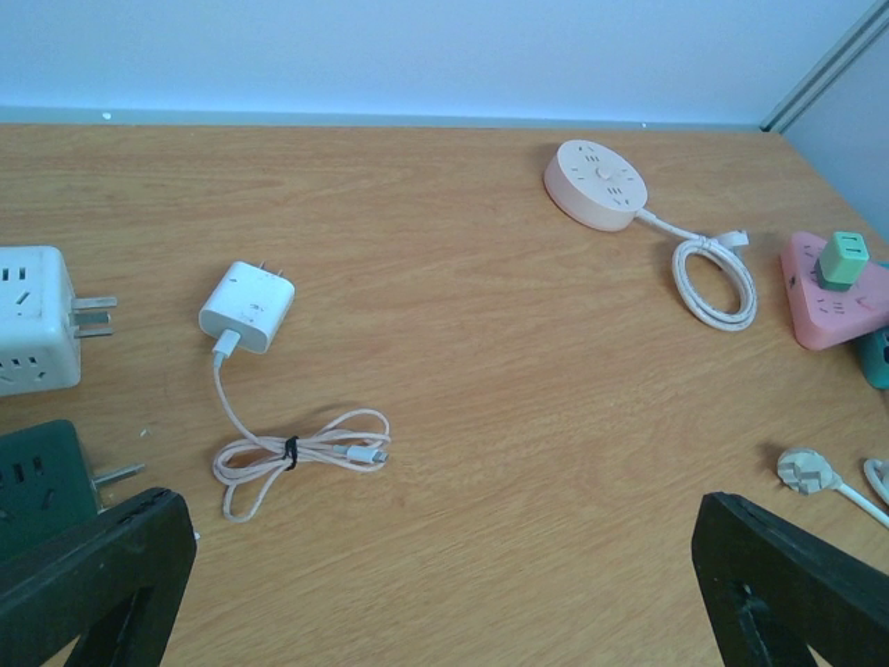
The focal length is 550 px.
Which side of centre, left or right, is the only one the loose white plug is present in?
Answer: Right.
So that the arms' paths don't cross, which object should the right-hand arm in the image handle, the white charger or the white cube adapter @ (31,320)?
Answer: The white charger.
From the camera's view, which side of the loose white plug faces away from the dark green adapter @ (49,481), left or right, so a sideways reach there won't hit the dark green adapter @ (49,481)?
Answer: Right.
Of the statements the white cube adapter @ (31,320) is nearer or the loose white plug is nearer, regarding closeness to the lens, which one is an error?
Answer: The loose white plug is nearer.
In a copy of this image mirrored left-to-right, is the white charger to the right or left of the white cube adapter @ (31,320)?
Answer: Left.
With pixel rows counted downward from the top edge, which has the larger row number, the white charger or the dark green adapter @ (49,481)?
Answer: The dark green adapter.
